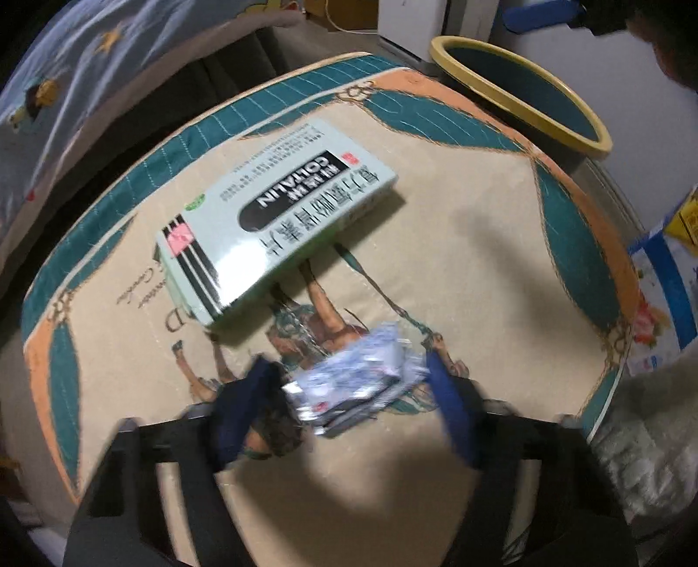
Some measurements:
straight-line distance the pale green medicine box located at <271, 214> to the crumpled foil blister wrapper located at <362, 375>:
8.8 cm
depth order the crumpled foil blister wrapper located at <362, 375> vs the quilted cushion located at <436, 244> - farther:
The quilted cushion
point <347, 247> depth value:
14.3 cm
